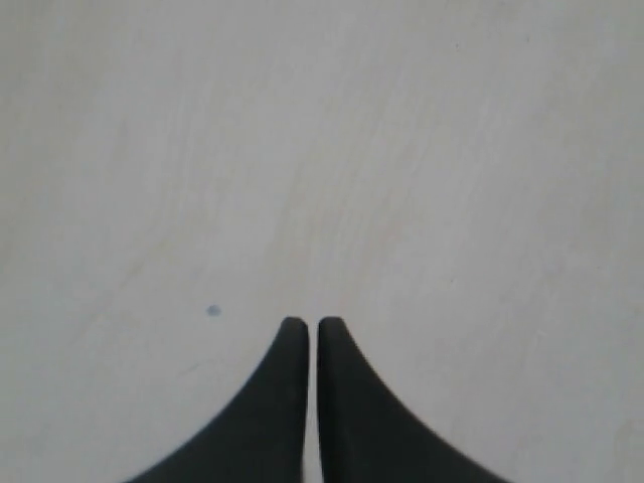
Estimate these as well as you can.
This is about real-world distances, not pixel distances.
(1) How far from point <55, 291> is point <172, 291>? Reply in plain English.
Solution: distance from point <172, 291> to point <55, 291> is roughly 4.2 cm
(2) What's the distance to point <189, 309> from the camera position? Reply in plain English.
Solution: Point <189, 309> is at a depth of 19.1 cm.
(3) So how far away from us is point <55, 291> in this picture? Reply in plain English.
Solution: The camera sees point <55, 291> at a depth of 18.6 cm.
(4) Give the 3D distance separating point <557, 51> and point <158, 420>. Reply in plain English.
Solution: The Euclidean distance from point <557, 51> to point <158, 420> measures 21.2 cm.
(5) Who's farther from the camera here, point <74, 375> or point <436, 462>? Reply in plain English.
Solution: Comparing point <74, 375> with point <436, 462>, the object at greater depth is point <74, 375>.
(6) Estimate, in the real 3D scene, the distance from point <189, 309> to point <436, 462>. Reply in plain English.
Solution: The actual distance between point <189, 309> and point <436, 462> is close to 14.4 cm.
